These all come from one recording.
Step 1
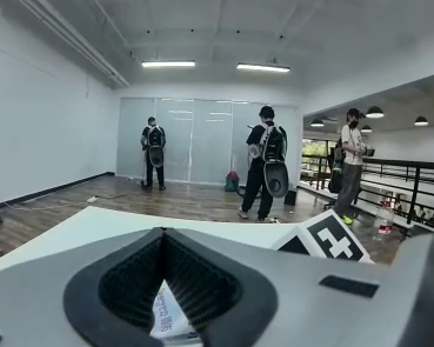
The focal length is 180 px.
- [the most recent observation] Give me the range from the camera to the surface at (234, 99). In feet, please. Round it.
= 15
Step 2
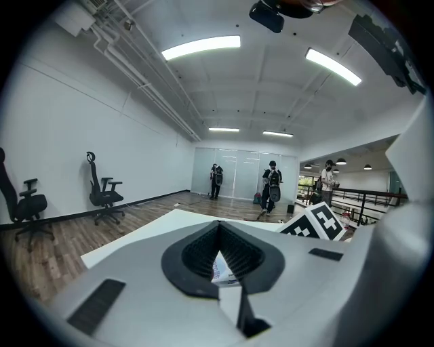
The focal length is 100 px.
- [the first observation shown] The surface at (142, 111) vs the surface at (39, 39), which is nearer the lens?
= surface at (39, 39)
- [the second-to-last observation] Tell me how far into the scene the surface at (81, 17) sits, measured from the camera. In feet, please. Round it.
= 6
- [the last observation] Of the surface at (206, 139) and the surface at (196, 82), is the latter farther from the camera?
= no
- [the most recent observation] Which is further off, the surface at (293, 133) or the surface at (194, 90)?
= surface at (293, 133)
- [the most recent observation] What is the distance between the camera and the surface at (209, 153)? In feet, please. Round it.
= 16
